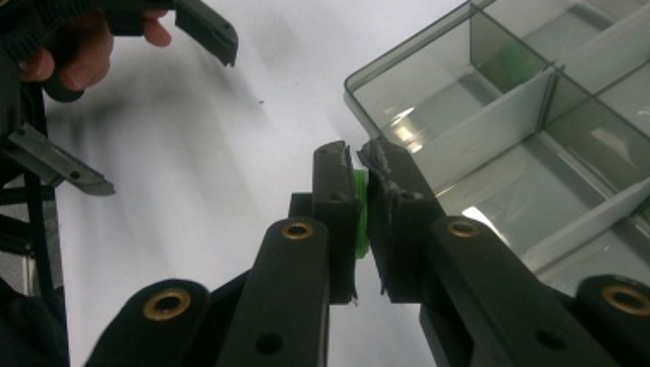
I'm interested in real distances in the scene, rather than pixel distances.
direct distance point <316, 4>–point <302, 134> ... 4 in.
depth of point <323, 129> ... 8 in.
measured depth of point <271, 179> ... 8 in.
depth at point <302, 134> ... 8 in.
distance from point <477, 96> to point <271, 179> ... 4 in.
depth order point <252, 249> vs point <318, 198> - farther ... Point <252, 249>.
